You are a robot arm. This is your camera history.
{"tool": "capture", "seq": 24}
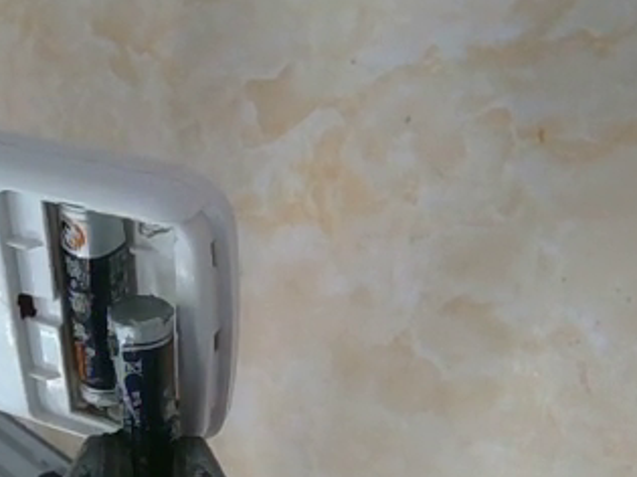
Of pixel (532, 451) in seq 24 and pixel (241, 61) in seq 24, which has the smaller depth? pixel (532, 451) in seq 24
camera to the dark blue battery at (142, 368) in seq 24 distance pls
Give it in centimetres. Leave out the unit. 12.3
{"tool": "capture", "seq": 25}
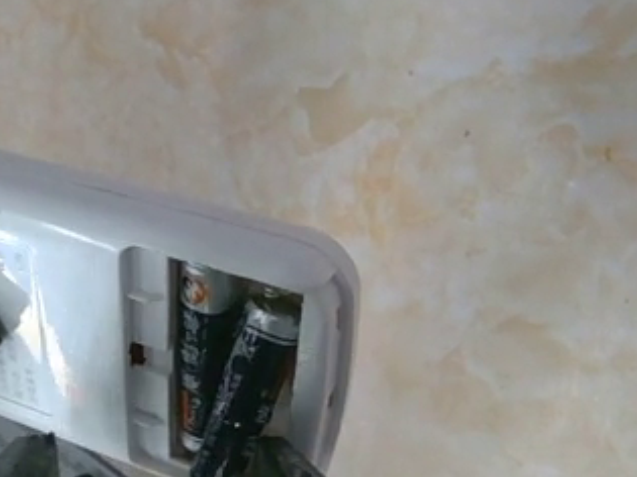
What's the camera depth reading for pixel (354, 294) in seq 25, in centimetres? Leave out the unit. 13.5
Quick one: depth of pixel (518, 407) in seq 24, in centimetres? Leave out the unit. 33.2
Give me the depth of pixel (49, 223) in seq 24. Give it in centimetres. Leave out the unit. 12.9
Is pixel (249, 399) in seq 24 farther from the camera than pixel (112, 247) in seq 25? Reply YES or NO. YES.
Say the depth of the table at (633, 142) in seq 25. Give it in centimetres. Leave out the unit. 30.5
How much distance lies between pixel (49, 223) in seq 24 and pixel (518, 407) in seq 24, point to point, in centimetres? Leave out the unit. 24.1
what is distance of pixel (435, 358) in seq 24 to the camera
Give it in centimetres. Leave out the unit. 35.3
